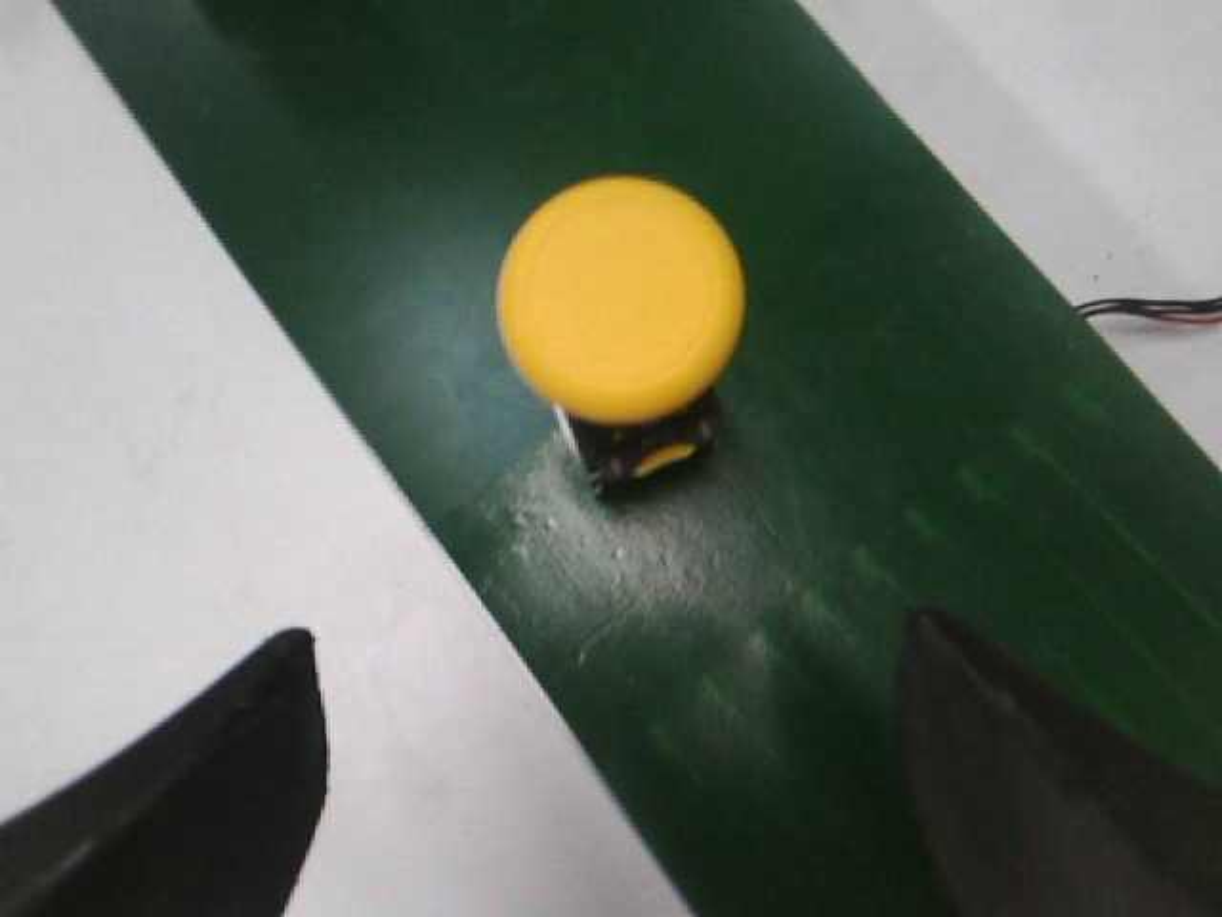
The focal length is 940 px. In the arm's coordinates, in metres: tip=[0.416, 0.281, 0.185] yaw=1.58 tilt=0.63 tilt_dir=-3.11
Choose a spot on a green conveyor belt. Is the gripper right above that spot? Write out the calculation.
Green conveyor belt: at (940, 444)
Where the gripper would land: (633, 695)
Error right in the image ≈ 0.069 m
Error up in the image ≈ 0.053 m
Image right, in the arm's axes = (cos(yaw), sin(yaw)) = (cos(1.58), sin(1.58)) = (-0.009, 1.000)
Image up, in the arm's axes = (-sin(yaw), cos(yaw)) = (-1.000, -0.009)
Move = error right * image right + error up * image up = 0.069 * (-0.009, 1.000) + 0.053 * (-1.000, -0.009) = (-0.054, 0.069) m
New position = tip + move = (0.416, 0.281) + (-0.054, 0.069) = (0.362, 0.350) m
Distance to move = sqrt((-0.054)^2 + 0.069^2) = 0.088 m
Lined up (within 0.02 m)? 0.088 >= 0.02, so no
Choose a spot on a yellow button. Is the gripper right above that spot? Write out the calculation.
Yellow button: at (621, 297)
Where the gripper would land: (633, 695)
Error right in the image ≈ 0.001 m
Error up in the image ≈ 0.055 m
Image right, in the arm's axes = (cos(yaw), sin(yaw)) = (cos(1.58), sin(1.58)) = (-0.009, 1.000)
Image up, in the arm's axes = (-sin(yaw), cos(yaw)) = (-1.000, -0.009)
Move = error right * image right + error up * image up = 0.001 * (-0.009, 1.000) + 0.055 * (-1.000, -0.009) = (-0.055, 0.001) m
New position = tip + move = (0.416, 0.281) + (-0.055, 0.001) = (0.361, 0.282) m
Distance to move = sqrt((-0.055)^2 + 0.001^2) = 0.055 m
Lined up (within 0.02 m)? 0.055 >= 0.02, so no
